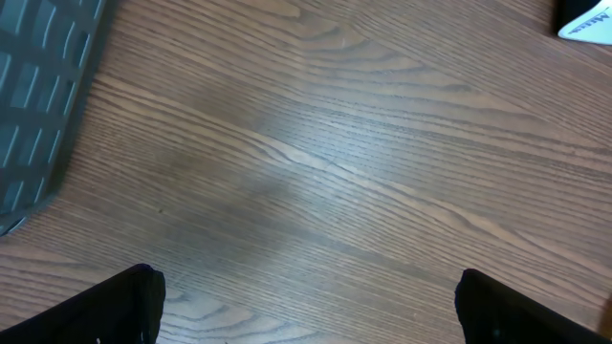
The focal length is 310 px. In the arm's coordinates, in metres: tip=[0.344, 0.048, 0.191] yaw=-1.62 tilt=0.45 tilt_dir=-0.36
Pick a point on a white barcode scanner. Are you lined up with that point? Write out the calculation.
White barcode scanner: at (585, 14)
Where the gripper would land: (275, 202)
Offset right in the picture ≈ 0.283 m
Offset up in the picture ≈ 0.176 m
Picture right, in the arm's axes = (cos(yaw), sin(yaw)) = (cos(-1.62), sin(-1.62)) = (-0.049, -0.999)
Picture up, in the arm's axes = (-sin(yaw), cos(yaw)) = (0.999, -0.049)
Move = offset right * picture right + offset up * picture up = 0.283 * (-0.049, -0.999) + 0.176 * (0.999, -0.049) = (0.162, -0.291) m
Goal = tip + move = (0.344, 0.048) + (0.162, -0.291) = (0.506, -0.243) m
Length of the move = sqrt(0.162^2 + (-0.291)^2) = 0.333 m
Lined up (within 0.02 m)? 0.333 >= 0.02, so no
